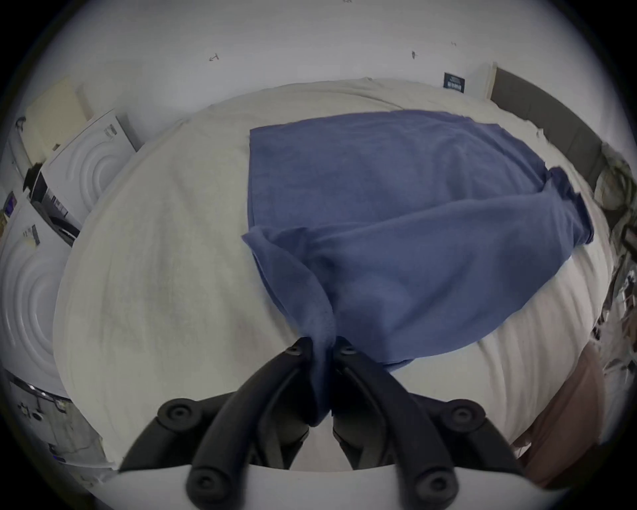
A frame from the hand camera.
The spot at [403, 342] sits 109 mm from the camera.
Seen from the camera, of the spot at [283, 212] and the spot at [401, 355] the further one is the spot at [283, 212].
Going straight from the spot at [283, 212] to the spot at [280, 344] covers 111 mm.
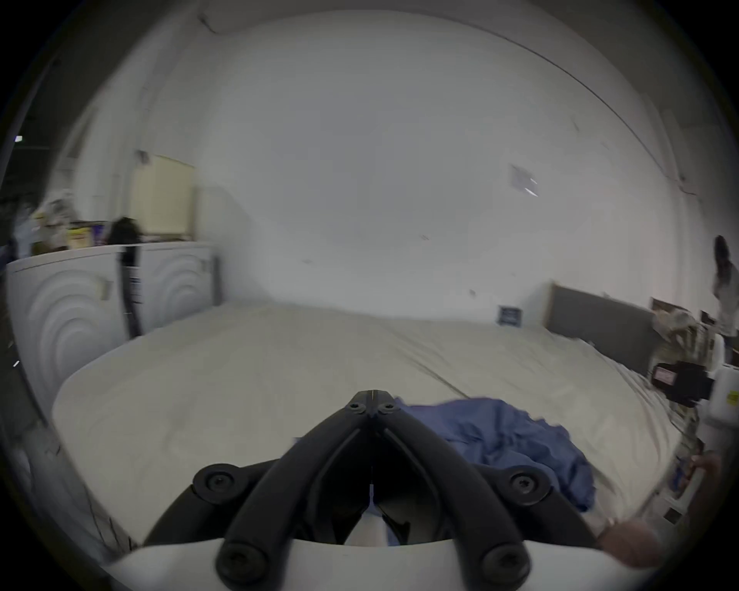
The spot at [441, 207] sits 1140 mm from the camera.
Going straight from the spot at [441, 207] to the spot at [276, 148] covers 1059 mm.
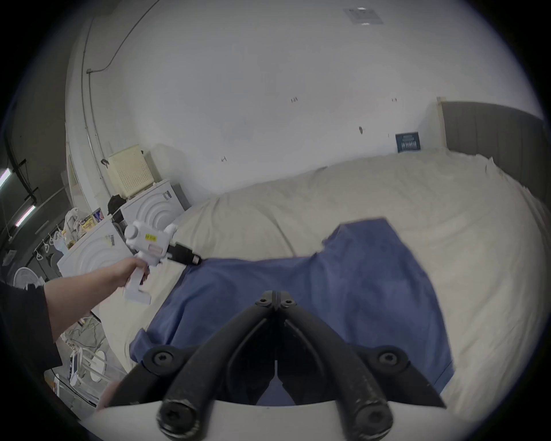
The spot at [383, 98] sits 637 mm from the camera.
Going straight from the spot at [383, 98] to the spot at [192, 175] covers 1585 mm.
